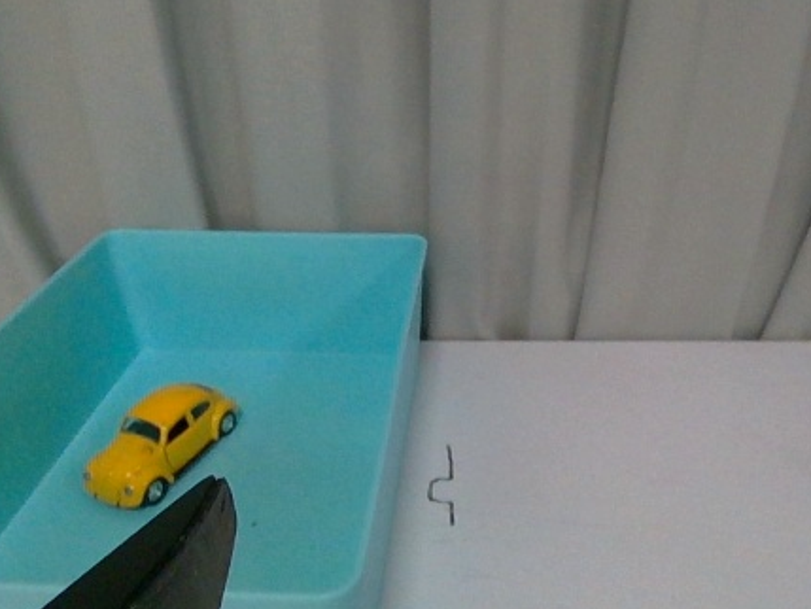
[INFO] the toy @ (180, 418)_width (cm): 4.7
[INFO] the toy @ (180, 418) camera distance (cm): 45.1
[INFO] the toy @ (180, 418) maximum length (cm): 8.9
